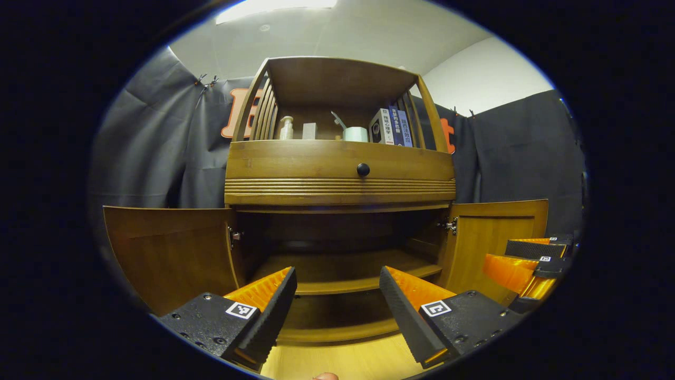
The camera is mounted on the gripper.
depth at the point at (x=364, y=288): 33 centimetres
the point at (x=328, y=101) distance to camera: 62 centimetres
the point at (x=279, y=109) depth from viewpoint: 61 centimetres
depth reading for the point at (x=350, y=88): 54 centimetres
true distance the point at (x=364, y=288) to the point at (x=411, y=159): 34 centimetres
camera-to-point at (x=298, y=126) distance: 62 centimetres
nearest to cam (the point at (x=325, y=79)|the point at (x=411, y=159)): the point at (x=411, y=159)
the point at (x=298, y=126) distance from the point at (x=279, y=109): 14 centimetres
